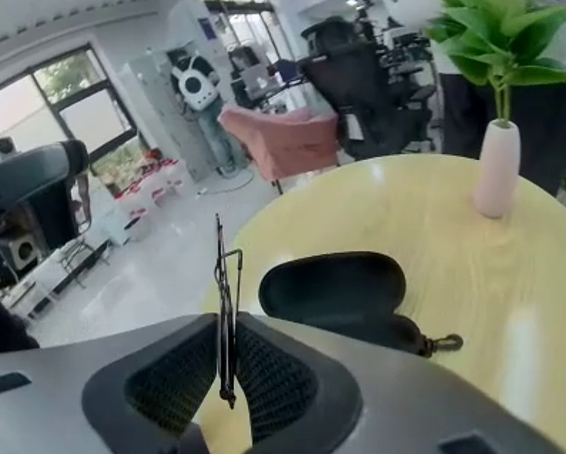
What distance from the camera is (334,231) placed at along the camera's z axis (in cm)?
35.9

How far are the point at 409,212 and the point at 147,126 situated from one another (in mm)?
3171

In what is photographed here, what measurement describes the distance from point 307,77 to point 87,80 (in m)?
3.019

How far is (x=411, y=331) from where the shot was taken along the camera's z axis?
198mm

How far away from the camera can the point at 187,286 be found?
144.3 cm

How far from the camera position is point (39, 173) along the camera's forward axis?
78 mm

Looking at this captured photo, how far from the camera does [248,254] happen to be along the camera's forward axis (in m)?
0.376

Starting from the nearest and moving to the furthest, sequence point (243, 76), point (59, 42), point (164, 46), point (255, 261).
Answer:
1. point (255, 261)
2. point (59, 42)
3. point (164, 46)
4. point (243, 76)

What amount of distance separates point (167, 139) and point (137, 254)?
1.548 meters

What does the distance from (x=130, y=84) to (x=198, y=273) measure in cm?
251.5

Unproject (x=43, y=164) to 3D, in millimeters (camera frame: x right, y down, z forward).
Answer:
(-146, -37, 78)

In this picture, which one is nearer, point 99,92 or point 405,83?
point 405,83

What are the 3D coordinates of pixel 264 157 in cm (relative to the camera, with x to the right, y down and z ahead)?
(-11.4, -46.7, 141.4)

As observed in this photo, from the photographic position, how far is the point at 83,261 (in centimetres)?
176.7

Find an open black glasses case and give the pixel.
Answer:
(332,287)

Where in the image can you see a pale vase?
[496,174]

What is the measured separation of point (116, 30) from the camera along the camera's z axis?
5.513 feet

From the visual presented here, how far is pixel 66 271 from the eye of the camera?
162.6cm

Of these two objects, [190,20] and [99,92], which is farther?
[190,20]
